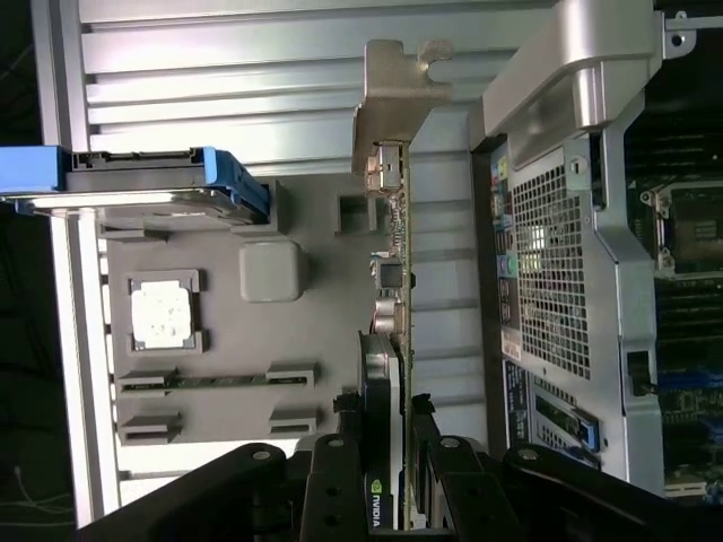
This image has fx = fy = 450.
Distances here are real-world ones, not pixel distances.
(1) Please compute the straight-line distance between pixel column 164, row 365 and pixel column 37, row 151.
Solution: 20.1 cm
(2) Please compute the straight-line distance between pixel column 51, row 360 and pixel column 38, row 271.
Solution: 24.2 cm
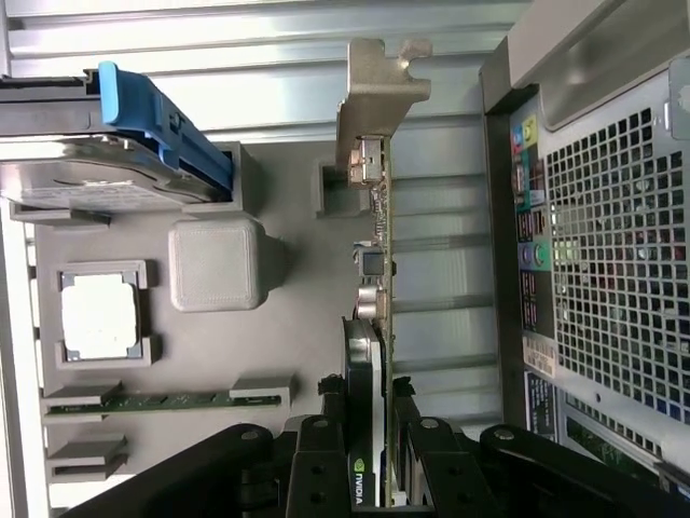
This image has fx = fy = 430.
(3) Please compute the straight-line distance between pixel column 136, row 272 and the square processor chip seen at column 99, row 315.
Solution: 3.3 cm
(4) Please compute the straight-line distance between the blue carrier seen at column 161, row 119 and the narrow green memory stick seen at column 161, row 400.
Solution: 18.9 cm
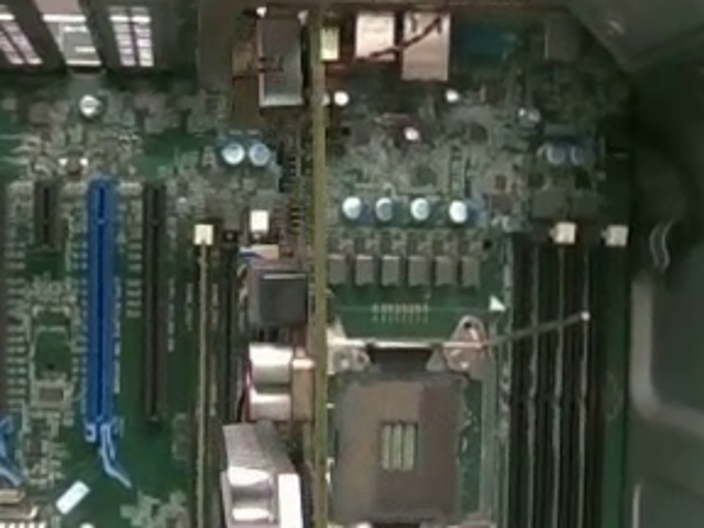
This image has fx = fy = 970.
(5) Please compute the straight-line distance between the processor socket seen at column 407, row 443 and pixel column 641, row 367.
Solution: 9.6 cm
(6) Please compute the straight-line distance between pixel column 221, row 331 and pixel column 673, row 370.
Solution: 16.8 cm
